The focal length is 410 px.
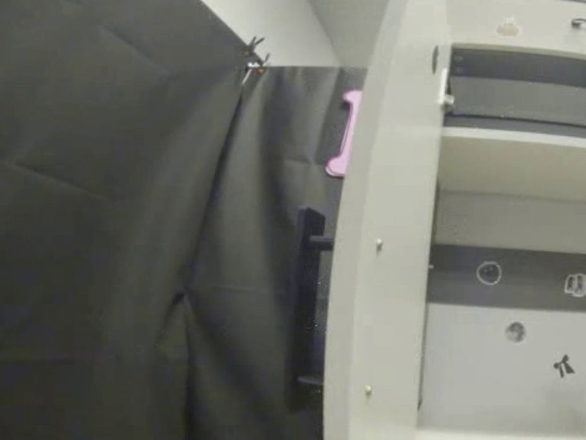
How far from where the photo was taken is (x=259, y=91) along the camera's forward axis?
3.987 ft

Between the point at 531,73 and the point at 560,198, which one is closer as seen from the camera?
the point at 531,73

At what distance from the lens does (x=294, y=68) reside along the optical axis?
1.257m

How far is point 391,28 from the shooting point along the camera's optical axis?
0.793 feet

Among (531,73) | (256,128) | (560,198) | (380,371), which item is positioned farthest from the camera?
(256,128)

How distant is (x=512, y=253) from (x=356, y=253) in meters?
0.571

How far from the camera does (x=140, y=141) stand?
910 mm

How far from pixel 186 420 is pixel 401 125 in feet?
3.126

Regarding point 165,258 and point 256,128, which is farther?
point 256,128

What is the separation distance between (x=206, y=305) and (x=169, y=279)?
12.0 centimetres

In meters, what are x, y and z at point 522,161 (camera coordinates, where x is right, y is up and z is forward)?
(0.326, 0.105, 0.507)

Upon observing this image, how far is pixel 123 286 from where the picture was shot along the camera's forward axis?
0.830 metres

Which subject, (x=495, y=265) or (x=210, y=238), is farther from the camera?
(x=210, y=238)

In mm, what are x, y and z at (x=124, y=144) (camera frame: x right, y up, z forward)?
(-413, 200, 871)

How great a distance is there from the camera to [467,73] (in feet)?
1.908

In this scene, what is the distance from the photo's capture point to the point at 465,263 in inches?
26.42

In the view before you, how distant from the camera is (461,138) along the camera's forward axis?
0.487 metres

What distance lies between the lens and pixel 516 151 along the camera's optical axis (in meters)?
0.482

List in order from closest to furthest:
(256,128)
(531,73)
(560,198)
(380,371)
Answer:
1. (380,371)
2. (531,73)
3. (560,198)
4. (256,128)

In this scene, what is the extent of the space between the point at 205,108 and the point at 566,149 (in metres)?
0.948

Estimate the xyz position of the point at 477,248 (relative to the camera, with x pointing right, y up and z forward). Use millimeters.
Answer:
(334, -56, 668)

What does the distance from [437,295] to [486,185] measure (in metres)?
0.247

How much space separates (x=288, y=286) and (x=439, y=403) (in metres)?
0.482
